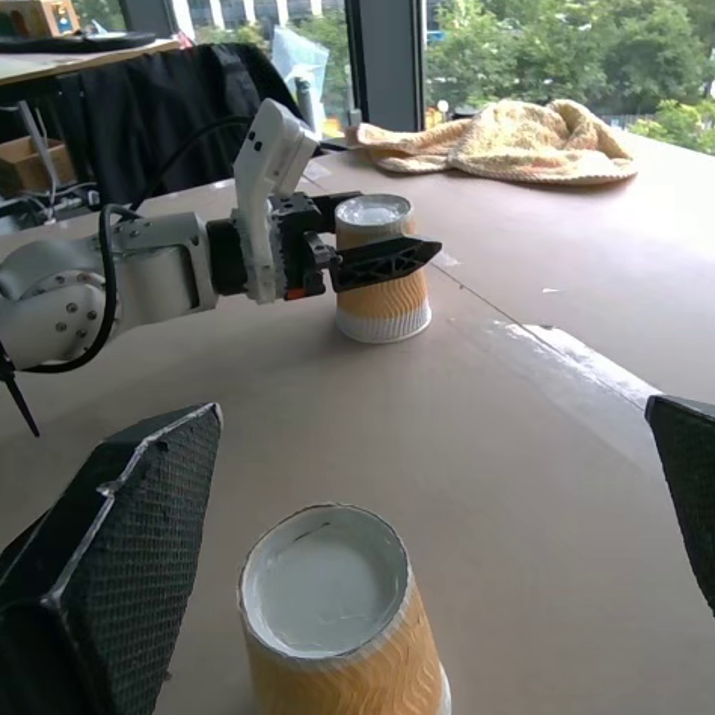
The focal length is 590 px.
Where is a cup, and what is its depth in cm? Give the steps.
Pixel: (340, 640)
Edges: (244, 636), (421, 603)
Apparent size = √((421 − 244)² + (636 − 603)²) = 180 px
True size ≈ 5.3 cm
Distance from the camera = focal length × true size / apparent size = 590 × 5.3 / 180 = 17.4 cm
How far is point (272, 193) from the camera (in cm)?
34.5
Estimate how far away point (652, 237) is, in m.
0.50
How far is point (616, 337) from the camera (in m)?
0.39
